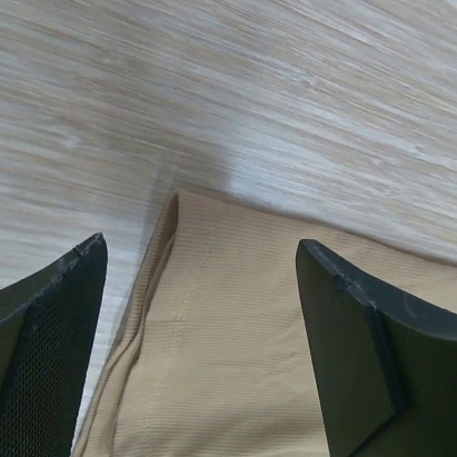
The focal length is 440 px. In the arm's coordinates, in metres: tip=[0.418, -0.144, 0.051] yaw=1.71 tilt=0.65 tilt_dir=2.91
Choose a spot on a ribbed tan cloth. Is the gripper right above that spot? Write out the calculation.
Ribbed tan cloth: pixel (207, 374)
Spot straight below the gripper: (183, 214)
Error right in the picture ≈ 0.011 m
Error up in the picture ≈ -0.083 m
Picture right, in the arm's axes = (cos(yaw), sin(yaw)) = (cos(1.71), sin(1.71)) = (-0.139, 0.990)
Picture up, in the arm's axes = (-sin(yaw), cos(yaw)) = (-0.990, -0.139)
Move = error right × picture right + error up × picture up = 0.011 × (-0.139, 0.990) + (-0.083) × (-0.990, -0.139) = (0.081, 0.022) m
New position = tip + move = (0.418, -0.144) + (0.081, 0.022) = (0.499, -0.122) m
Distance to move = √(0.081² + 0.022²) = 0.084 m
Lined up (within 0.02 m)? 0.084 ≥ 0.02, so no
